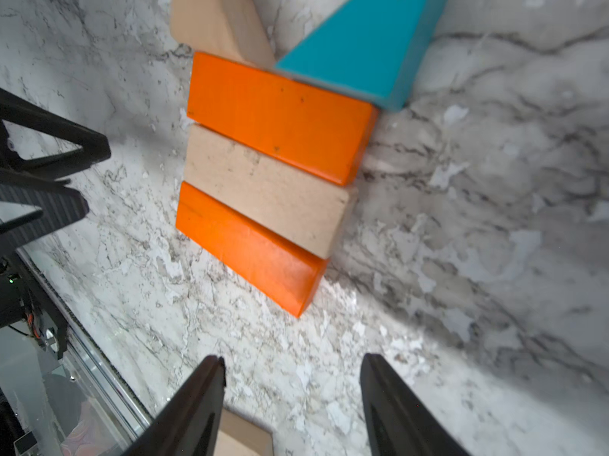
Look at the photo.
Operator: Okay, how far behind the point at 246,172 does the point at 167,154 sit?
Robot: 3.8 centimetres
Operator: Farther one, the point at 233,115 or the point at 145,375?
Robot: the point at 145,375
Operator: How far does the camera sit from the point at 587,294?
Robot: 8.6 centimetres
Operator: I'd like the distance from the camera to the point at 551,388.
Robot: 9.5 centimetres
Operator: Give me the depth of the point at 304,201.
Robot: 10.7 centimetres
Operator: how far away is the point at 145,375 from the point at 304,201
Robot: 24.3 centimetres
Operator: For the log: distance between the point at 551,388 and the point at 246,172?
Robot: 13.8 centimetres
